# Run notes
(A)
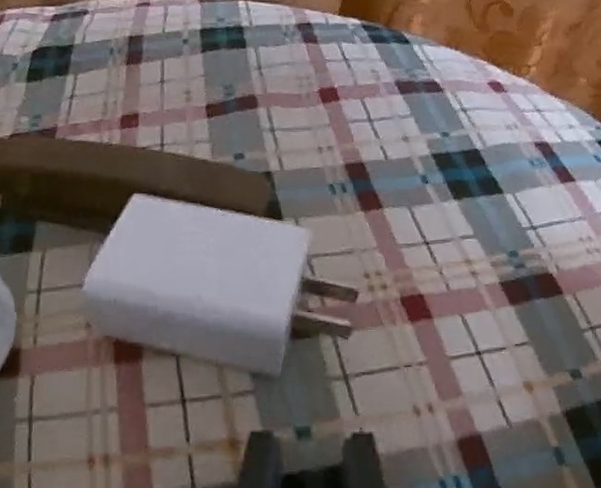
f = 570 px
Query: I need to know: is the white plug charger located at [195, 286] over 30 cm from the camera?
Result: nope
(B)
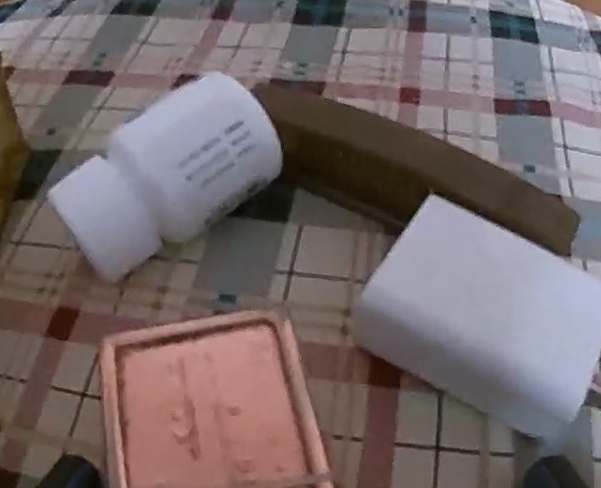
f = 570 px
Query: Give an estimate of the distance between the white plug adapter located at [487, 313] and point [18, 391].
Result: The 3D distance between the white plug adapter located at [487, 313] and point [18, 391] comes to 11.2 cm.
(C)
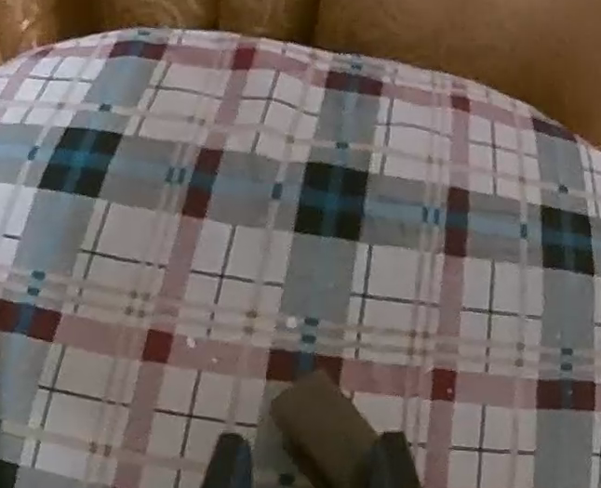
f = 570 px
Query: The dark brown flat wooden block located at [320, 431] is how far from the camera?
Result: From the viewpoint of this photo, the dark brown flat wooden block located at [320, 431] is 13.6 cm away.
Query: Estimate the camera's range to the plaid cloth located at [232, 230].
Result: Seen from the camera, the plaid cloth located at [232, 230] lies at a depth of 17.0 cm.
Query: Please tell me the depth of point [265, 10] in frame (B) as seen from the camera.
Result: Measured from the camera, point [265, 10] in frame (B) is 23.0 cm away.
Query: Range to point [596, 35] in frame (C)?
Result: Point [596, 35] in frame (C) lies at roughly 21.2 cm from the camera.
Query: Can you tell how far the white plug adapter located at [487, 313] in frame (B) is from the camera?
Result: The image puts the white plug adapter located at [487, 313] in frame (B) at a depth of 11.3 cm.
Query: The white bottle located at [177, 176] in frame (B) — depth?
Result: From the lens, the white bottle located at [177, 176] in frame (B) is about 13.2 cm away.
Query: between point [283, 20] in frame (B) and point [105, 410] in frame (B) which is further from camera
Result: For point [283, 20] in frame (B) versus point [105, 410] in frame (B), the deeper object is point [283, 20] in frame (B).
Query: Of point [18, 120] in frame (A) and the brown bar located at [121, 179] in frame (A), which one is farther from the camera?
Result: Checking the brown bar located at [121, 179] in frame (A) against point [18, 120] in frame (A), the farther from the camera turns out to be point [18, 120] in frame (A).
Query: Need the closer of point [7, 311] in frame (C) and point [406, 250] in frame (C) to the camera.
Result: Between point [7, 311] in frame (C) and point [406, 250] in frame (C), the one more in the foreground is point [7, 311] in frame (C).
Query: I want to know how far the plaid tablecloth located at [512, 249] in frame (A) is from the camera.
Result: Looking through the camera, the plaid tablecloth located at [512, 249] in frame (A) is about 18.1 cm away.
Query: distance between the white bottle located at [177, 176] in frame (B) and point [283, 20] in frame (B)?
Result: The segment joining the white bottle located at [177, 176] in frame (B) and point [283, 20] in frame (B) has a length of 12.3 cm.
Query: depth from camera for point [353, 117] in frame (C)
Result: The range from the camera to point [353, 117] in frame (C) is 19.4 cm.
